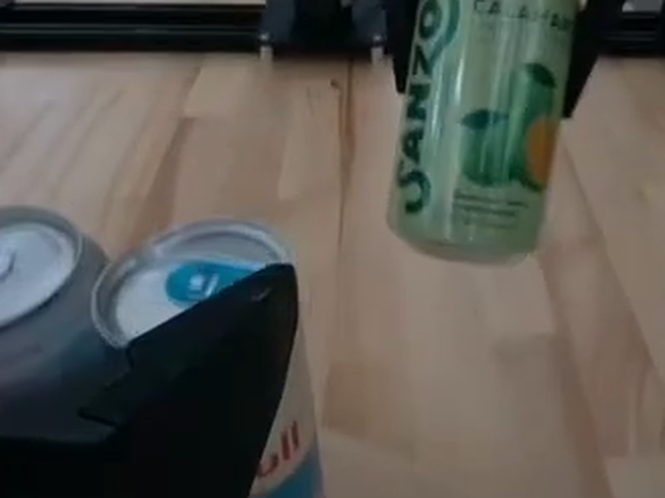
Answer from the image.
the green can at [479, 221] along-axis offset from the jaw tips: 10.5 cm
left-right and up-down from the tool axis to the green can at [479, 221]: 0.5 cm right, then 3.0 cm down
